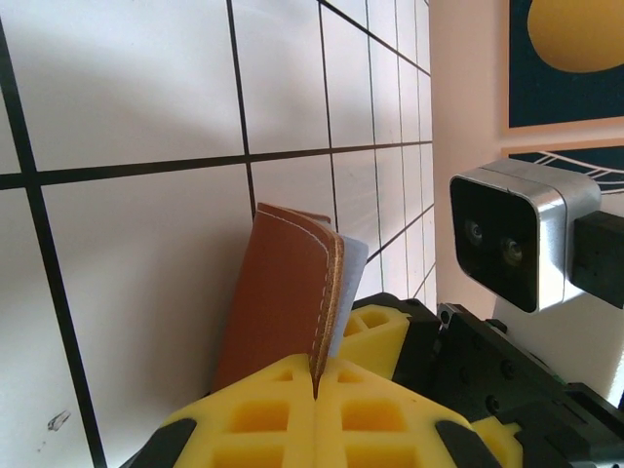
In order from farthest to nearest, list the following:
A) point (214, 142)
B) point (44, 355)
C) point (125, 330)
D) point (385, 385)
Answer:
point (214, 142), point (125, 330), point (44, 355), point (385, 385)

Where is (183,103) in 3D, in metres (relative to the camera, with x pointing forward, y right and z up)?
(0.153, -0.050, 0.053)

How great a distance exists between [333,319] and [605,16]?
701 mm

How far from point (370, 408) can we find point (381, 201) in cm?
32.8

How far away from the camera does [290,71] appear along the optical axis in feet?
0.740

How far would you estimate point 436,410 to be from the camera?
6.6 cm

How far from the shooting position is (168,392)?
0.149 m

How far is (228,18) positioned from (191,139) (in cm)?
6.5

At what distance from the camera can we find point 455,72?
62.9 centimetres

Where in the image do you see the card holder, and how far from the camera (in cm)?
(278, 292), 12.5 cm

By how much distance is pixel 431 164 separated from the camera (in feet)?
2.013

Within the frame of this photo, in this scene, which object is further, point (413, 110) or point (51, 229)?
point (413, 110)

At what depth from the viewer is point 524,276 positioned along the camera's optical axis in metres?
0.126

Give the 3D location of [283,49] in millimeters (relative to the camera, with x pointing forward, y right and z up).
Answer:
(218, -15, 106)

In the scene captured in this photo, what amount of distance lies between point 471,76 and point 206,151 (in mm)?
596

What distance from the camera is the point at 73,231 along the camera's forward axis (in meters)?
0.116

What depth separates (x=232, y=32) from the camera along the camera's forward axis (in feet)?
0.585

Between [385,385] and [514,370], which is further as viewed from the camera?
[514,370]
